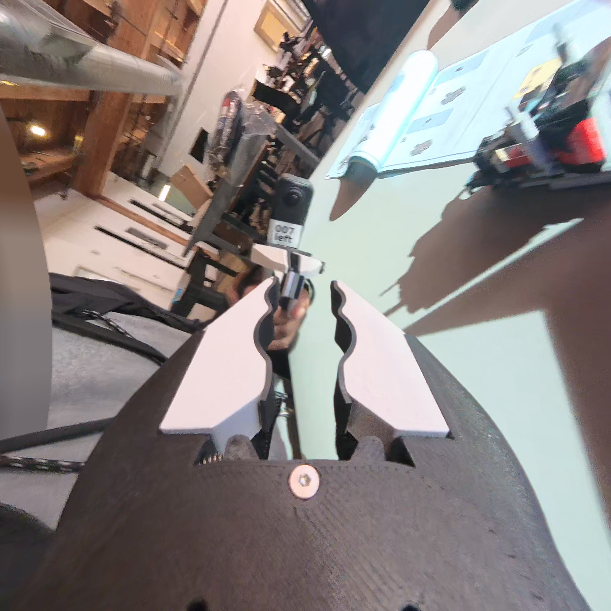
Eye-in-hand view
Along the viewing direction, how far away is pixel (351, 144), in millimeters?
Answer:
437 millimeters
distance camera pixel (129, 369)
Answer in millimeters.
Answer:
248 millimeters
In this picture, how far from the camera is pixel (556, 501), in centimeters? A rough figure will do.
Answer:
11 centimeters
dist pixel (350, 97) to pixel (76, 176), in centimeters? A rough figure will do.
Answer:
497 centimeters
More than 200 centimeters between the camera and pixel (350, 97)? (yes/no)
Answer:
Yes
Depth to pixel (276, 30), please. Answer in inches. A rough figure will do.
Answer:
193 inches
